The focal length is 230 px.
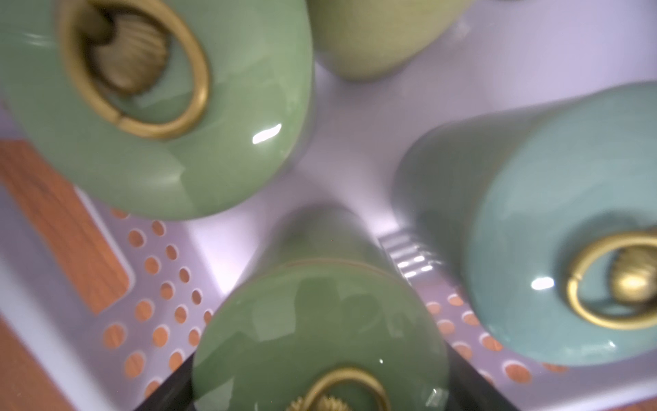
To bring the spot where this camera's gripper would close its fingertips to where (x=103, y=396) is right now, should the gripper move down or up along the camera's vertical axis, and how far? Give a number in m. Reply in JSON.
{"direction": "down", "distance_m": 0.017}

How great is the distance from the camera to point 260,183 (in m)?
0.065

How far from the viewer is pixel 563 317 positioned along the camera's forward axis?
6.4 centimetres

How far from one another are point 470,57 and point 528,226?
11.4 cm

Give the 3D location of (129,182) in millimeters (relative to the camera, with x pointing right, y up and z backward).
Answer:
(-51, 7, -60)

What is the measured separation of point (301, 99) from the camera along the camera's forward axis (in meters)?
0.061

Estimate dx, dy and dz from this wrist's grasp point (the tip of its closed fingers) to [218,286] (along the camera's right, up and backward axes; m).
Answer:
(-0.076, -0.001, -0.071)

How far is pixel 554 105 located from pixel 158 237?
0.177 meters

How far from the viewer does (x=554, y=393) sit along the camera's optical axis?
0.294 feet

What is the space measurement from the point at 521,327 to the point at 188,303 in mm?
157

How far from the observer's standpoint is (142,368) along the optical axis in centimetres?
10.3

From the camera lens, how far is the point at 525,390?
9.3 cm

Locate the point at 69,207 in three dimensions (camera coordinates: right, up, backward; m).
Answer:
(-0.174, 0.001, -0.157)

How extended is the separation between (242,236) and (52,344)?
0.299 feet

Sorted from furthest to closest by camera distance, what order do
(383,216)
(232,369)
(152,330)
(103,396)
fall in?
(383,216), (152,330), (103,396), (232,369)

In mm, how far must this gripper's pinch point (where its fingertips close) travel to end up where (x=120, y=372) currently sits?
86

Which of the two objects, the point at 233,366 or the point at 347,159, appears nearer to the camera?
the point at 233,366

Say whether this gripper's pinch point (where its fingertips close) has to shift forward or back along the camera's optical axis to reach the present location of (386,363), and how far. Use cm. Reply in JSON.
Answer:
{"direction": "back", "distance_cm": 3.8}

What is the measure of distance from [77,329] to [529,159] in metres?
0.157

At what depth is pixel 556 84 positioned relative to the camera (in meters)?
0.132

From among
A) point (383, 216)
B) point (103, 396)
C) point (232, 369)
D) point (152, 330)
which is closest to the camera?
point (232, 369)

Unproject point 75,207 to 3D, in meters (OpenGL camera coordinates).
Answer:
(-0.170, 0.001, -0.157)

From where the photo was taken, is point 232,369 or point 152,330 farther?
point 152,330

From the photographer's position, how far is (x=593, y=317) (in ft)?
0.197

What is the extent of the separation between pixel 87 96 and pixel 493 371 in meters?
0.165

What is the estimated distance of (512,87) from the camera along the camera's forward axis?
0.133m

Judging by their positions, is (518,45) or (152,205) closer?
(152,205)
